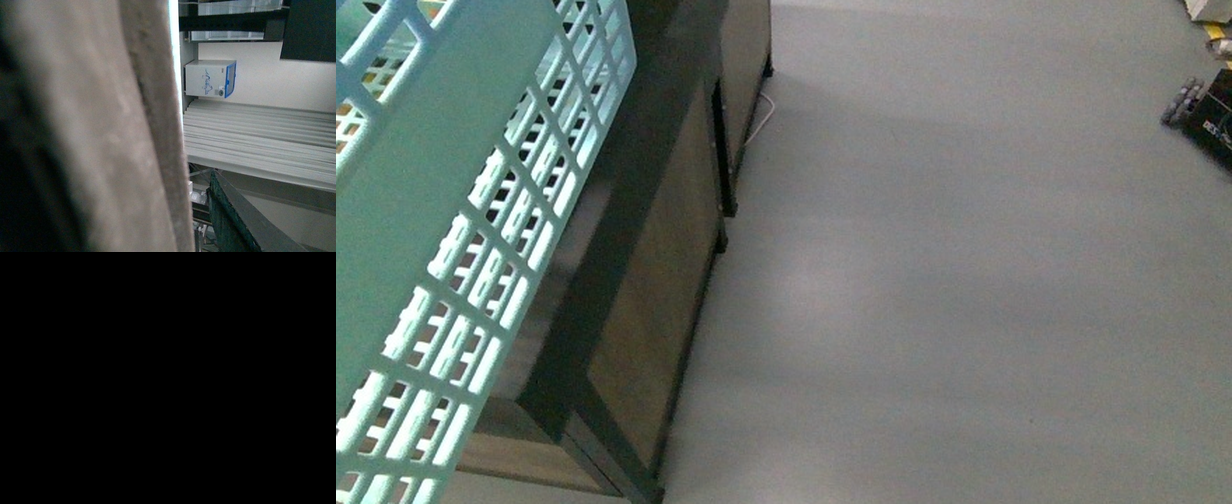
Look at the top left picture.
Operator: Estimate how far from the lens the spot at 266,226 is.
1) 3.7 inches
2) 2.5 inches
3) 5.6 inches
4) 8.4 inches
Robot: 2
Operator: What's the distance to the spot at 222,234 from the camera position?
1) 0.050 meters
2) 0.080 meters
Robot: 2
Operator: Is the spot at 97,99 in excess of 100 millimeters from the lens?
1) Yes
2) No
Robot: 2
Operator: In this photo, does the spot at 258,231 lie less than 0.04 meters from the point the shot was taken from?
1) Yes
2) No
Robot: 2
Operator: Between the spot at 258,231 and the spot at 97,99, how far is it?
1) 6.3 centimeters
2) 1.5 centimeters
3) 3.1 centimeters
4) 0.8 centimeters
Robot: 1
